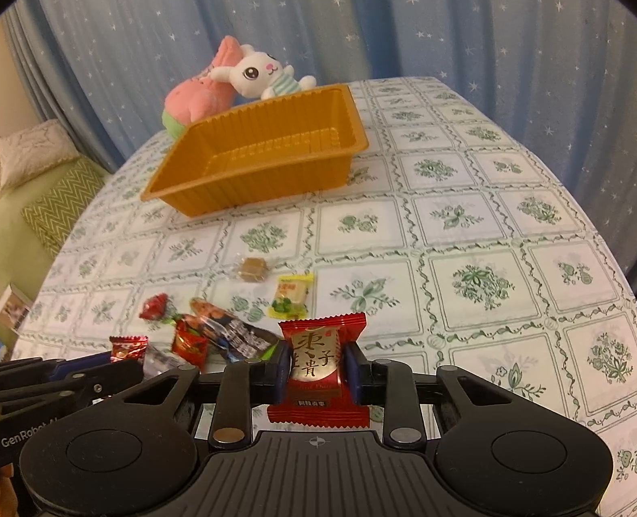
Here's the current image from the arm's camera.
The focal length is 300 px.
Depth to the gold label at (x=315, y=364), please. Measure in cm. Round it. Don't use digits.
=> twelve centimetres
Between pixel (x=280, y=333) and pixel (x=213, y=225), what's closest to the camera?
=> pixel (x=280, y=333)
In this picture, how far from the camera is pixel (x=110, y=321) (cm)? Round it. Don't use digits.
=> twenty-eight centimetres
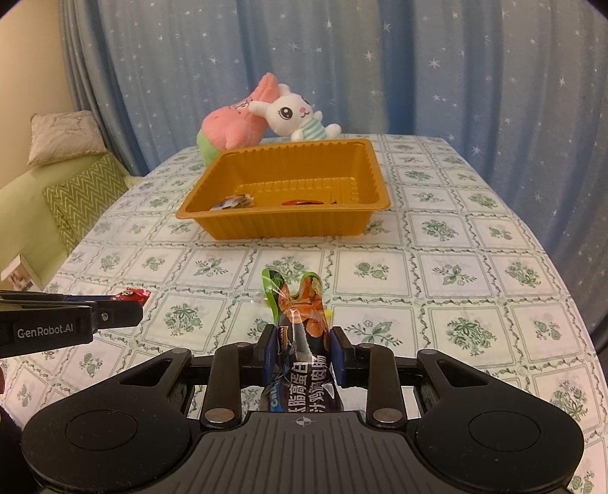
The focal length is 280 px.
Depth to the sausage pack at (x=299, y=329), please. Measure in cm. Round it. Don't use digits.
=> thirteen centimetres
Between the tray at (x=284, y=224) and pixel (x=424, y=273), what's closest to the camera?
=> pixel (x=424, y=273)
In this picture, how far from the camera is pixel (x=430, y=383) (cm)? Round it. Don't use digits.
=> seven centimetres
